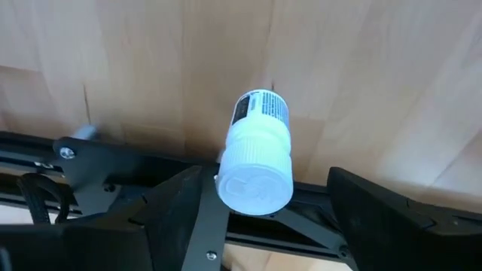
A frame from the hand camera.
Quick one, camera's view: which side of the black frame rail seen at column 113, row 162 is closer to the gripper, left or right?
Right.
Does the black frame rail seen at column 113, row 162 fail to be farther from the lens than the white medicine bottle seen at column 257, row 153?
No.
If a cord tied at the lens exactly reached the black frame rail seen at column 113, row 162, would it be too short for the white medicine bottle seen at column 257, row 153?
No.
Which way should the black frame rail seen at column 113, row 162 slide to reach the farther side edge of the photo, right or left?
Right.
